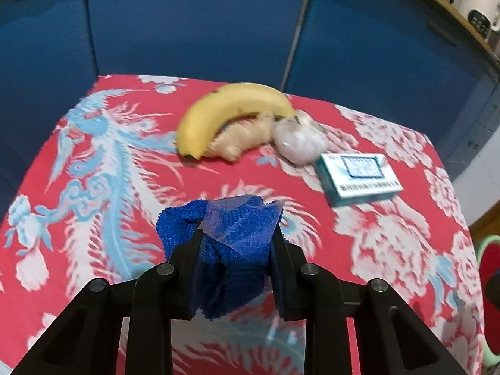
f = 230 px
**Question:** How far apart, point to point, are the crumpled blue cloth @ (230, 239) and the ginger root @ (241, 138)? Reply in plain English.
**Answer:** They're about 131 millimeters apart.

**Question:** How broad is the ginger root? Reply in plain English.
**Answer:** I'd say 32 millimeters.

**Question:** Which is farther away in this picture, the red flowered tablecloth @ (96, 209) or the garlic bulb? Reply in plain English.
**Answer:** The farther one is the garlic bulb.

**Question:** Which is closer to where the photo was taken from, the teal box or the crumpled blue cloth? Reply in plain English.
**Answer:** Pretty sure it's the crumpled blue cloth.

**Question:** Tell me the distance from the camera to the banana. Reply in plain English.
**Answer:** Around 232 millimeters.

**Question:** What is the distance between the banana @ (227, 112) and the teal box @ (357, 177), measured point to point? Reply in plain English.
**Answer:** Around 145 millimeters, point to point.

